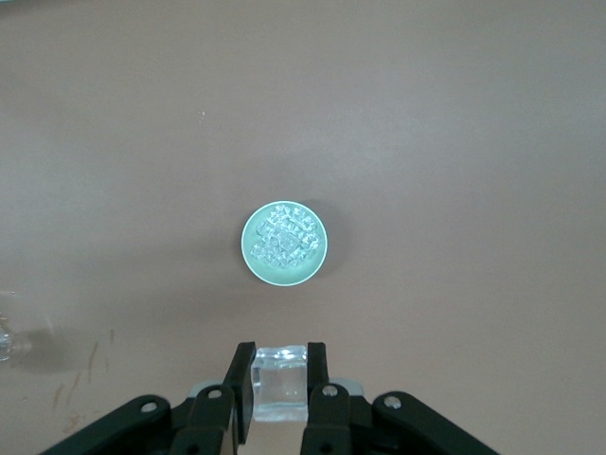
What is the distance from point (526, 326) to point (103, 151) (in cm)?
78.5

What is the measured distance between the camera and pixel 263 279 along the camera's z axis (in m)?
0.580

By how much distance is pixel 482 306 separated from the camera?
2.079 ft

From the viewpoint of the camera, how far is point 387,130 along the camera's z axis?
0.599 m

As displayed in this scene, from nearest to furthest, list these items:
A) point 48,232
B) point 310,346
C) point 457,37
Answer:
point 310,346 < point 457,37 < point 48,232

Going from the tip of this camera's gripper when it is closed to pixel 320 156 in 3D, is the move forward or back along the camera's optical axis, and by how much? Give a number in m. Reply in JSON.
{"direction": "forward", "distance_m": 0.441}

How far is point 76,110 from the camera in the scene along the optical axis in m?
0.596

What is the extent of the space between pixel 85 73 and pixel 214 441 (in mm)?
675

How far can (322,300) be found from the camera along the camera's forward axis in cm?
63.3

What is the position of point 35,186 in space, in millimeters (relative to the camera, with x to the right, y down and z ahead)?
(-455, -72, 612)

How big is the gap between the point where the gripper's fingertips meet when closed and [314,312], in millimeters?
480

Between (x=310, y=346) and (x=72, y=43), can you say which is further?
(x=72, y=43)

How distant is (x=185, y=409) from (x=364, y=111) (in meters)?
0.556

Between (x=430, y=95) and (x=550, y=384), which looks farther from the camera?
(x=550, y=384)

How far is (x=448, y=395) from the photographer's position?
2.144ft

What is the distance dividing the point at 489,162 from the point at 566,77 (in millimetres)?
180

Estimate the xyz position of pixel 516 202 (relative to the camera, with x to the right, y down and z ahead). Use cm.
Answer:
(35.5, -4.5, 61.2)

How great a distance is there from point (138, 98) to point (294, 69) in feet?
0.844

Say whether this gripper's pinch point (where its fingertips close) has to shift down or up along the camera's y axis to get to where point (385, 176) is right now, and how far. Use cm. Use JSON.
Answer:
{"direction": "up", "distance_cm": 14.6}

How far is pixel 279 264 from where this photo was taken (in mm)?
597

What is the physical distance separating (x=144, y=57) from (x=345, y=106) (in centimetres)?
33.3

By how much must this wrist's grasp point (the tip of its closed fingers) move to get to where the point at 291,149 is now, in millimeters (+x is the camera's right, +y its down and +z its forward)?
(-12, -191, 440)

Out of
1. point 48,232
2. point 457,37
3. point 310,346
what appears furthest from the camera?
point 48,232

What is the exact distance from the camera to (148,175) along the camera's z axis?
0.609 meters

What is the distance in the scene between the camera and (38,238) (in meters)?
0.623

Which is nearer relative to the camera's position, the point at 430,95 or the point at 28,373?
the point at 430,95

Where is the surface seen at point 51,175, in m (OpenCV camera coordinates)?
(-0.426, -0.089, 0.610)
